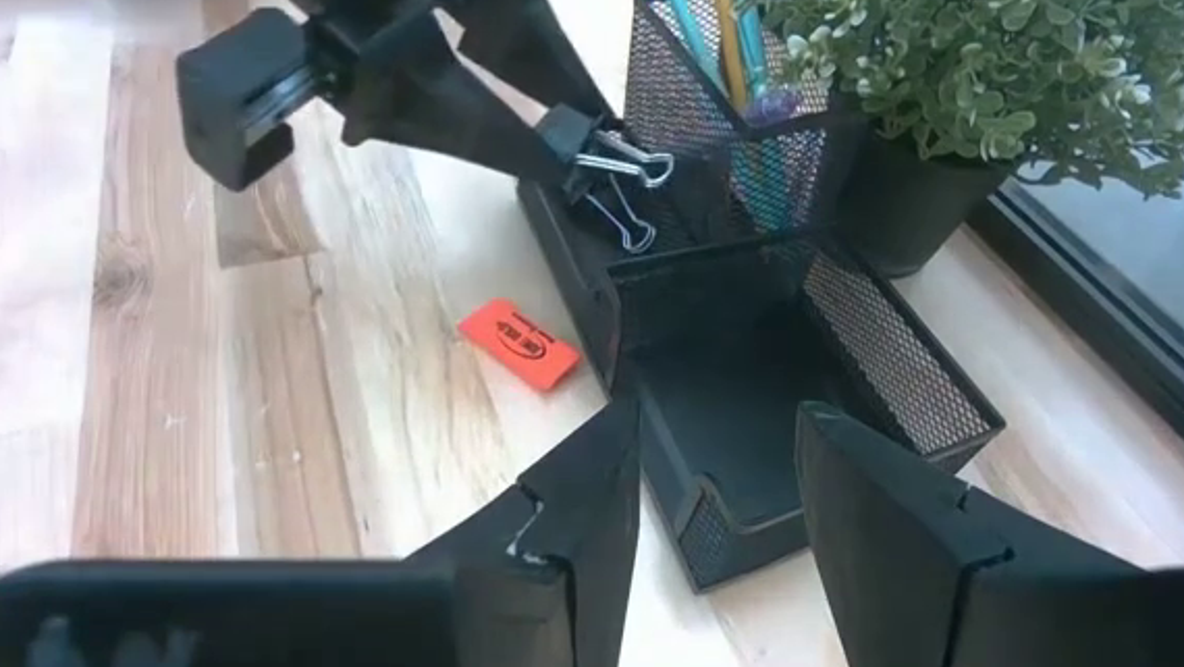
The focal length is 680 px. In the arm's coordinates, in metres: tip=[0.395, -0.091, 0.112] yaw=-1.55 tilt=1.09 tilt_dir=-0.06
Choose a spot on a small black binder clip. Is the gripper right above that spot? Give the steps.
Small black binder clip: at (607, 167)
Going straight down, the gripper lands at: (625, 648)
Error right in the picture ≈ -0.019 m
Error up in the picture ≈ 0.175 m
Picture right, in the arm's axes = (cos(yaw), sin(yaw)) = (cos(-1.55), sin(-1.55)) = (0.021, -1.000)
Picture up, in the arm's axes = (-sin(yaw), cos(yaw)) = (1.000, 0.021)
Move = error right × picture right + error up × picture up = -0.019 × (0.021, -1.000) + 0.175 × (1.000, 0.021) = (0.175, 0.023) m
New position = tip + move = (0.395, -0.091) + (0.175, 0.023) = (0.570, -0.068) m
Length of the move = √(0.175² + 0.023²) = 0.177 m
Lined up (within 0.02 m)? 0.177 ≥ 0.02, so no
